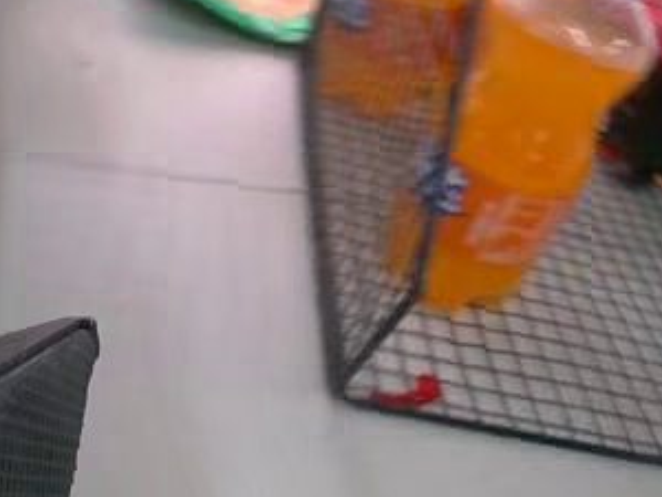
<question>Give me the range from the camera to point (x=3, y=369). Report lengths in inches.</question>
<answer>3.2</answer>
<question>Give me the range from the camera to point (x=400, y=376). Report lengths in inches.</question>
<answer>12.3</answer>
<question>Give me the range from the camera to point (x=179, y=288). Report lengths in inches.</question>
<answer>12.3</answer>
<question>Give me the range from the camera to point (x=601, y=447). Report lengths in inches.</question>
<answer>12.4</answer>
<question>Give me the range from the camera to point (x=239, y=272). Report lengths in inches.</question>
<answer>13.0</answer>
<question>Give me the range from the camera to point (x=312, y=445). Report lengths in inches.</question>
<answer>10.8</answer>
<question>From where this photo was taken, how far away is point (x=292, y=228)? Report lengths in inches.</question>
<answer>14.2</answer>
